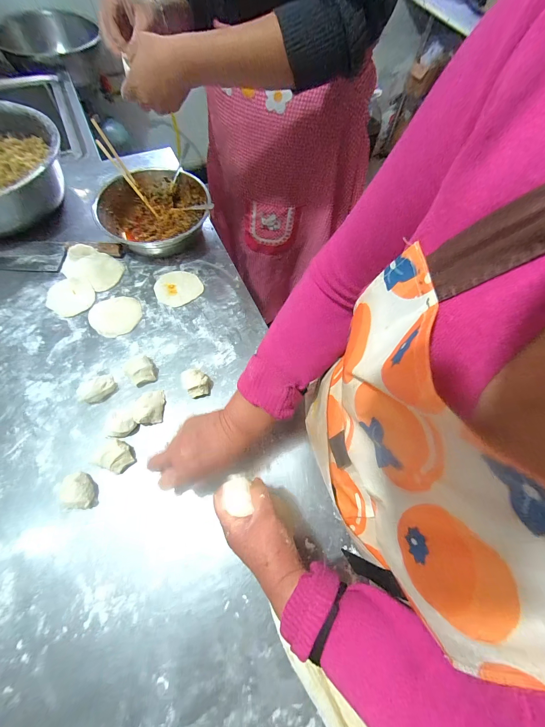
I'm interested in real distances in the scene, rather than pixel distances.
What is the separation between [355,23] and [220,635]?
2.780 ft

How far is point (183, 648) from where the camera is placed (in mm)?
393

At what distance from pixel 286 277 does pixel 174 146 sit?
1.26m

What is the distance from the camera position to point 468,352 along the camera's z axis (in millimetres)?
152

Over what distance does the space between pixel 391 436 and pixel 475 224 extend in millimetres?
132

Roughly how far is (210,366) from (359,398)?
40.0 cm

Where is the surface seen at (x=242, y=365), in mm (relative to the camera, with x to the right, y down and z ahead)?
(-60, 4, 577)

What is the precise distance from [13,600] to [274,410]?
1.464ft

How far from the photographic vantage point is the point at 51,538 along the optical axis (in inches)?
17.07

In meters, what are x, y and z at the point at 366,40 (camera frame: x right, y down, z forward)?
(0.137, -0.473, 0.426)

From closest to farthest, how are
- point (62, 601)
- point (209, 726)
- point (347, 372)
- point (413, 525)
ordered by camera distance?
point (413, 525), point (347, 372), point (209, 726), point (62, 601)

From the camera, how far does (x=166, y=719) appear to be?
0.36 meters

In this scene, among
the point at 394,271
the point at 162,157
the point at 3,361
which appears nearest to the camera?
the point at 394,271

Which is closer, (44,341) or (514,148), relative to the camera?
(514,148)

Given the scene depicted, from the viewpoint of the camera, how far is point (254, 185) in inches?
26.82

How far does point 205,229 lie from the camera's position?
718 mm

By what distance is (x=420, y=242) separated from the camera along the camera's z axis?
0.573ft

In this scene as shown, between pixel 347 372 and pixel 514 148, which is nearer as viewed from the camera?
pixel 514 148

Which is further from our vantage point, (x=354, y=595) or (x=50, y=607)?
(x=50, y=607)

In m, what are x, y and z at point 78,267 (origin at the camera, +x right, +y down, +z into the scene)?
(-0.424, -0.210, 0.634)

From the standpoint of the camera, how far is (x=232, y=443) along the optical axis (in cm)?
38.1

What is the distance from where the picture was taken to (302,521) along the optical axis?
465 millimetres

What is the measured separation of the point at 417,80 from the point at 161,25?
2209 mm
